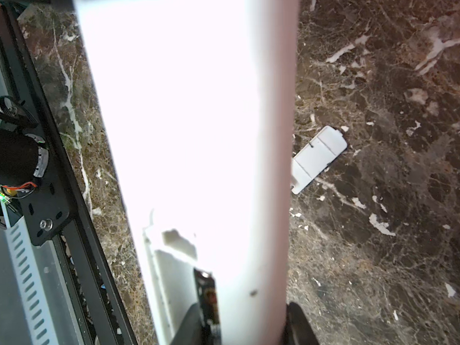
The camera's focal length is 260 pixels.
(1) Down or up — which way should the gripper shift in the frame to approach the battery located at (210,302)?
Solution: Up
(2) Does the remote control located at (187,107) need to move down or up in the image so that it reaches the battery located at (210,302)?
Solution: Down
